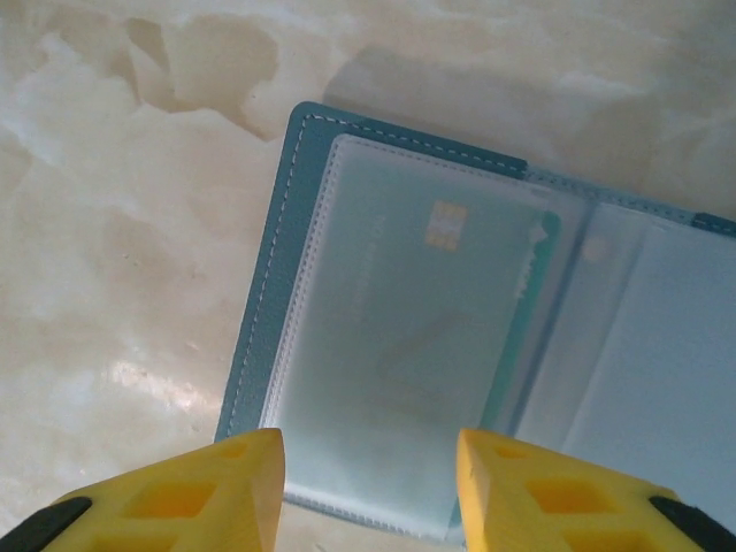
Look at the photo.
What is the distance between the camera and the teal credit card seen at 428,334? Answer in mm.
112 mm

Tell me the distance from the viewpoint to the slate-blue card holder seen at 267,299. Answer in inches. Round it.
5 in

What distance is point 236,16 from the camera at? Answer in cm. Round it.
11 cm

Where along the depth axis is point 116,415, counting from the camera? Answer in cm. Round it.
13 cm

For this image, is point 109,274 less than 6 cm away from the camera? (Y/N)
N

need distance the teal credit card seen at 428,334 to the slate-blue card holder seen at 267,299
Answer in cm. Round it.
4 cm

